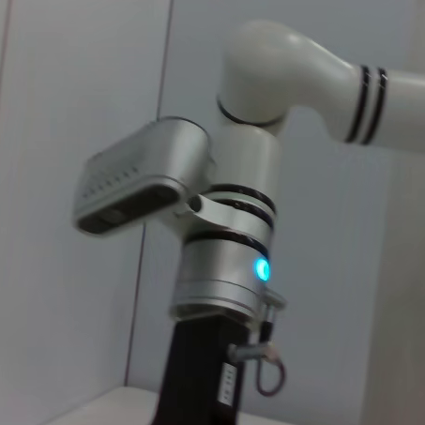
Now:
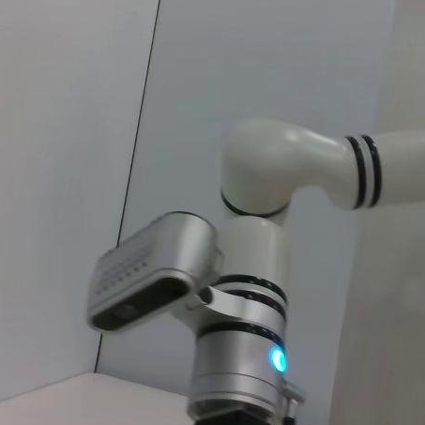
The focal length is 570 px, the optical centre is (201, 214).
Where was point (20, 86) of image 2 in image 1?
[37, 120]
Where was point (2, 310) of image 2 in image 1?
[33, 342]
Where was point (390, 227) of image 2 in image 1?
[412, 212]
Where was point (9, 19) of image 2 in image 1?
[22, 53]
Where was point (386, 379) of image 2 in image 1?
[413, 365]
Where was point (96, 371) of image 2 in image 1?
[126, 384]
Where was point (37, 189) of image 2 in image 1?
[59, 218]
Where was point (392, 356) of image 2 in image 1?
[419, 341]
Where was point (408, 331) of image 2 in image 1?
out of view
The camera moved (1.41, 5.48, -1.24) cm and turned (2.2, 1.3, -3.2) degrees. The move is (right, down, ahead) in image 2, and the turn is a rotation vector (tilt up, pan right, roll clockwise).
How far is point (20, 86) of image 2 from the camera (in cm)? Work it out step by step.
Match in image 1: (37, 120)
Lens distortion: small
Corrected for the turn = (37, 120) rotated by (-2.2, -1.3, 3.2) degrees = (29, 132)
Disparity in y = 132 - 86 = 46 px
Pixels from centre = 132 - 214 = -82 px
Depth = (focal length · move down - pixels from centre · move ahead) / disparity = (570 · 5.48 - (-82) · (-1.24)) / 46 = (3123.6 - 101.68) / 46 = 3021.92 / 46 = 65.7 cm
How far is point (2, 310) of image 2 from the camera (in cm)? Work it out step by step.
Match in image 1: (33, 342)
Lens distortion: small
Corrected for the turn = (33, 342) rotated by (-2.2, -1.3, 3.2) degrees = (10, 356)
Disparity in y = 356 - 310 = 46 px
Pixels from centre = 356 - 214 = 142 px
Depth = (focal length · move down - pixels from centre · move ahead) / disparity = (570 · 5.48 - 142 · (-1.24)) / 46 = (3123.6 - (-176.08)) / 46 = 3299.68 / 46 = 71.7 cm
